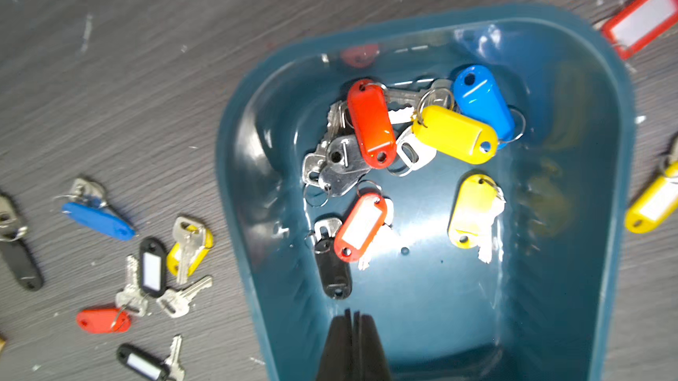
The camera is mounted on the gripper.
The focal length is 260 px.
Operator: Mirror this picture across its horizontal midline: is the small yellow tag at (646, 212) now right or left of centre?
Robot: Right
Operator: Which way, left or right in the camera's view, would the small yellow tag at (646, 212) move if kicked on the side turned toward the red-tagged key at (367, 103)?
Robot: Right
